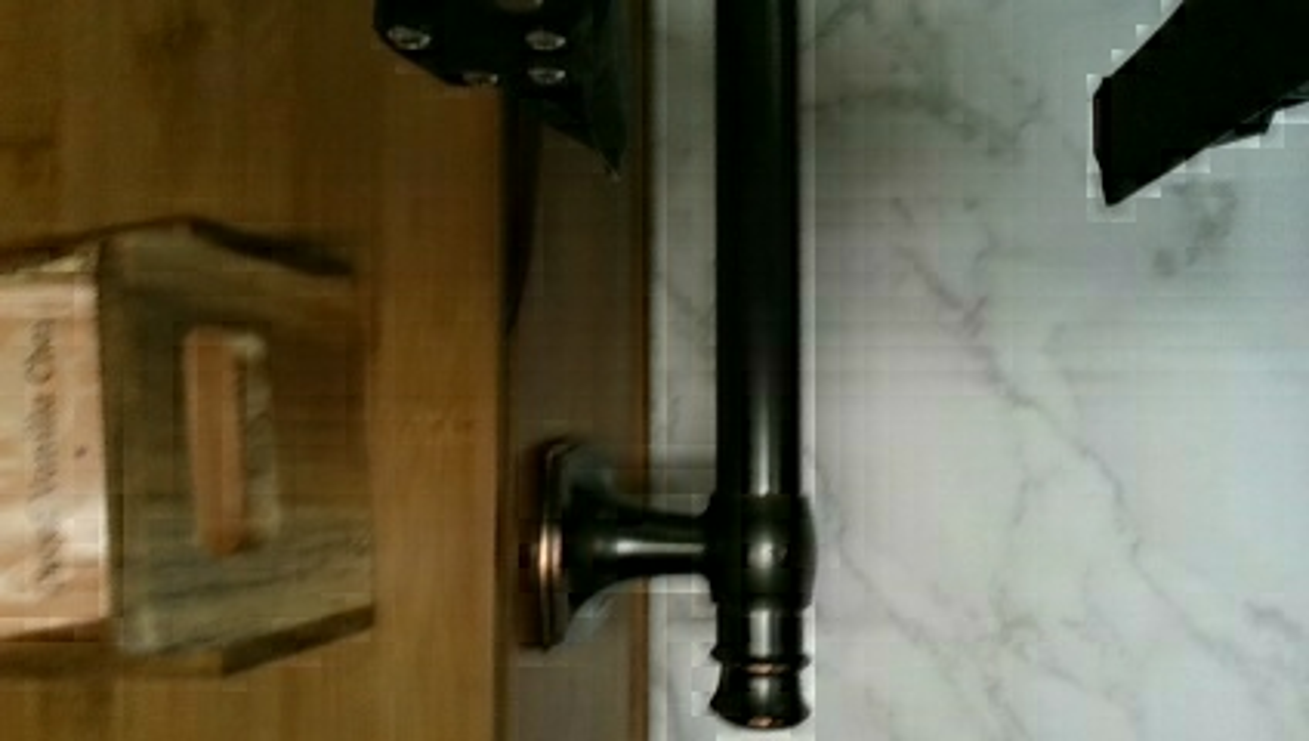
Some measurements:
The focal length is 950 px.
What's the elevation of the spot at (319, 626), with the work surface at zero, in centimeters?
2.0
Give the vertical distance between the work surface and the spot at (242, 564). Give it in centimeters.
3.9
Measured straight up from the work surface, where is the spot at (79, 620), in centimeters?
4.1
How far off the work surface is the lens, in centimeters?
18.3
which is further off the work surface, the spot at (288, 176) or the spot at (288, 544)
spot at (288, 544)
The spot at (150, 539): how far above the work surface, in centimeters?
5.9
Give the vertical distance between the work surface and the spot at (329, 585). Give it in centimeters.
1.7
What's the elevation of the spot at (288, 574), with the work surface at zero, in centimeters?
2.8
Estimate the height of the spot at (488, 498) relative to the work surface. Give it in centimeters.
0.0
